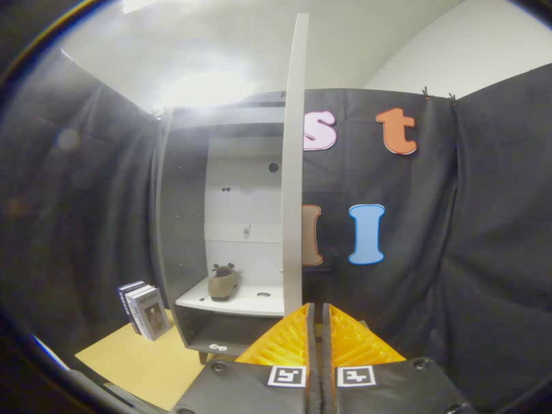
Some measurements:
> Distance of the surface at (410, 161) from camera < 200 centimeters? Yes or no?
yes
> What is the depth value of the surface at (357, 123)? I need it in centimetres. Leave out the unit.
87.8
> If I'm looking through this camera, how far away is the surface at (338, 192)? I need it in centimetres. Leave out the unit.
90.3
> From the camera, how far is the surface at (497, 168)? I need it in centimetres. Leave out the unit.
51.9
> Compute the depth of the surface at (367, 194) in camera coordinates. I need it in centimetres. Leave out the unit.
87.5
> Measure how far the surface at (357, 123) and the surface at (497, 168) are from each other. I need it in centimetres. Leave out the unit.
64.3
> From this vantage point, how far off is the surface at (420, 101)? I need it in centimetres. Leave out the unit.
78.7
